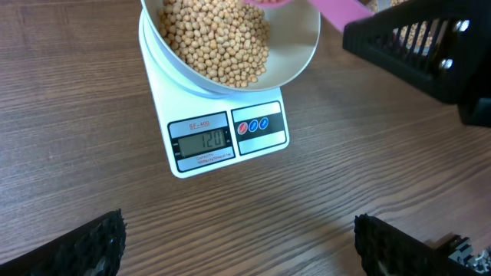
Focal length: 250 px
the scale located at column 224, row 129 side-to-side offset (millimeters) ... 25 left
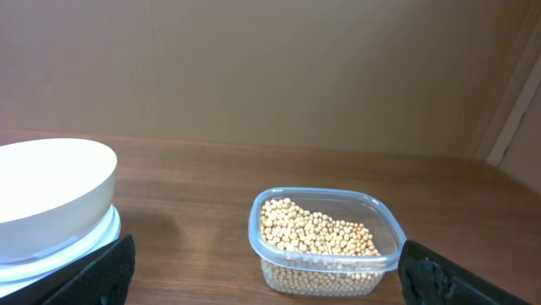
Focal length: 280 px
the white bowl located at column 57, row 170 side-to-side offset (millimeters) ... 270 left
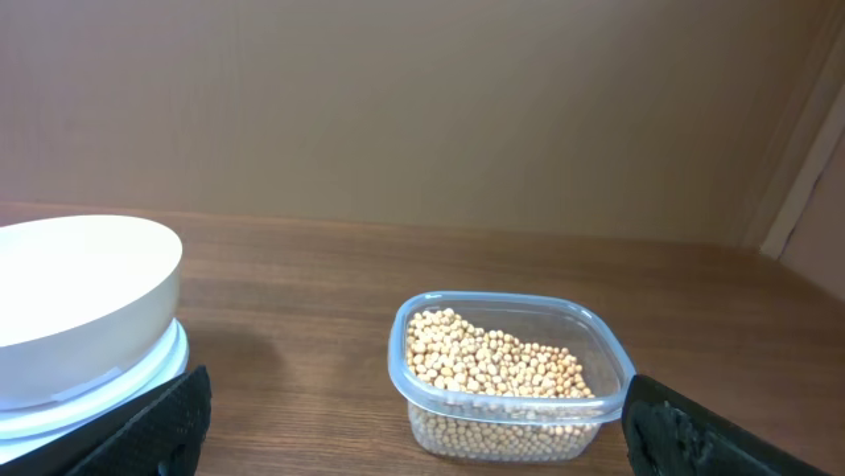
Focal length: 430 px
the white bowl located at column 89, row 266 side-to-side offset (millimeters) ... 270 left
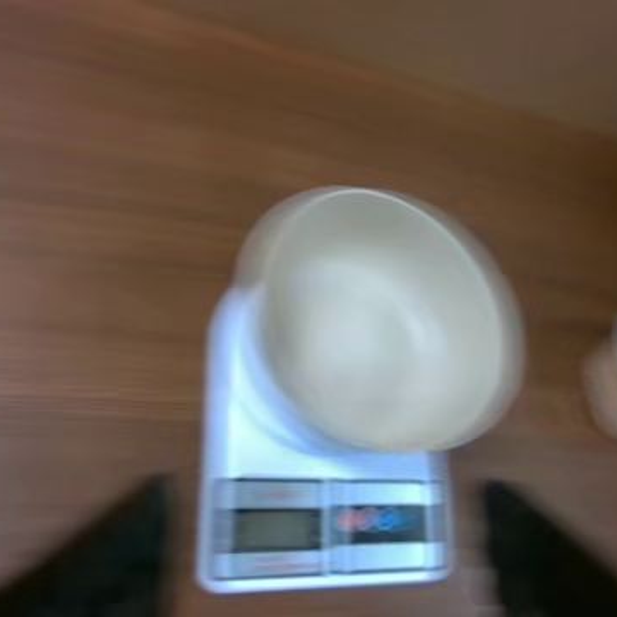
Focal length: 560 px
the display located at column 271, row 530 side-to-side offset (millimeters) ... 40 left
